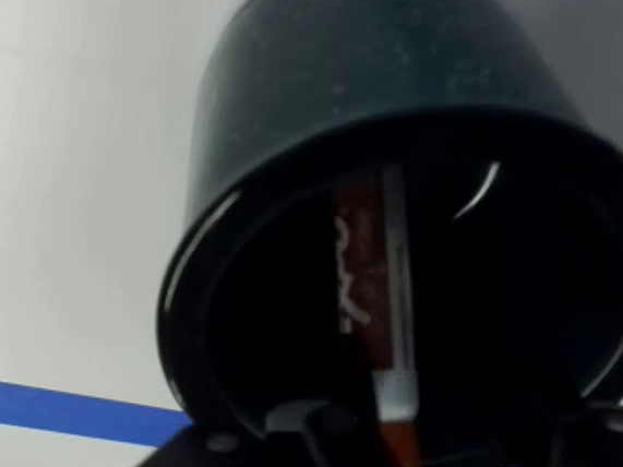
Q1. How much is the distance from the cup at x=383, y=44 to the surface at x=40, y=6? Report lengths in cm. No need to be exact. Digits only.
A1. 10

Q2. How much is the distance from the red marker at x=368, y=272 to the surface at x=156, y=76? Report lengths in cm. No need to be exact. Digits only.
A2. 9

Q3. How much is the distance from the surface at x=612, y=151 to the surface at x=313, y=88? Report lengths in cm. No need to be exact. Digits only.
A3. 6

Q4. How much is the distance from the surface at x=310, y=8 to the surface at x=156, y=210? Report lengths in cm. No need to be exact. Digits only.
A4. 9

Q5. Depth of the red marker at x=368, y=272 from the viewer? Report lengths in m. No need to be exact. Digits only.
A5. 0.18

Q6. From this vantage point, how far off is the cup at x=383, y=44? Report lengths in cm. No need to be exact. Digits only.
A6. 17

